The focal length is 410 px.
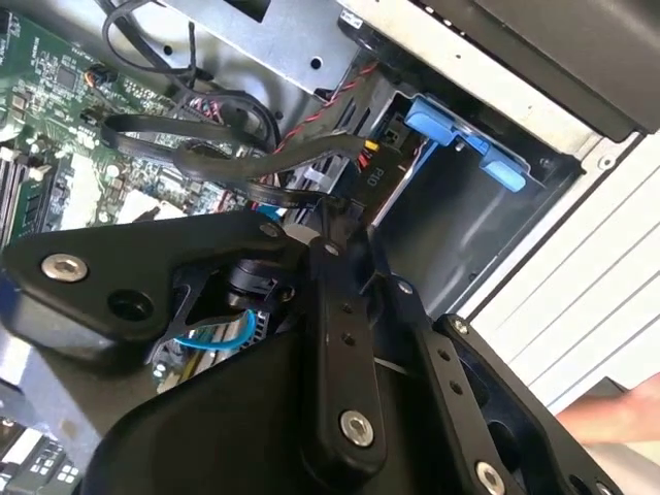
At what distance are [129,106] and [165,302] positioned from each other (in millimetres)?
250

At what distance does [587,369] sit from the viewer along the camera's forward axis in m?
0.400

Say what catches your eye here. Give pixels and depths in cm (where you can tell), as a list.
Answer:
- black connector (376, 164): 14.8 cm
- grey bay wall (455, 221): 20.7 cm
- black disk wire (308, 154)

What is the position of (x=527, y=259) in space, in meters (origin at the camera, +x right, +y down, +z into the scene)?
(0.075, 0.005, 0.154)

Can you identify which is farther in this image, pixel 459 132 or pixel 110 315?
pixel 459 132

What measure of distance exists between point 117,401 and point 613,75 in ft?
0.490

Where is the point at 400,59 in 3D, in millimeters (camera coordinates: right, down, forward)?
(25, -64, 140)

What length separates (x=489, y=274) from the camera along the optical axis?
15.9 cm

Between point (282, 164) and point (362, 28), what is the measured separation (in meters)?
0.055

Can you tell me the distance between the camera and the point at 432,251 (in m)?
0.213

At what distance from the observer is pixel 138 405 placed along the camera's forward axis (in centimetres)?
6.2

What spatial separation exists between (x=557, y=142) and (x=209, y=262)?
113 mm

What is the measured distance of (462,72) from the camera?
120 millimetres

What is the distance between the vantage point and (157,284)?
0.076 metres

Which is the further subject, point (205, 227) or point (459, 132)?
point (459, 132)

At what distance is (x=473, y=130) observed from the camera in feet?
0.482

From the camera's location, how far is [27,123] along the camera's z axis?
28.2 cm

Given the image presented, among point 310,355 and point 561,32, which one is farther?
point 561,32
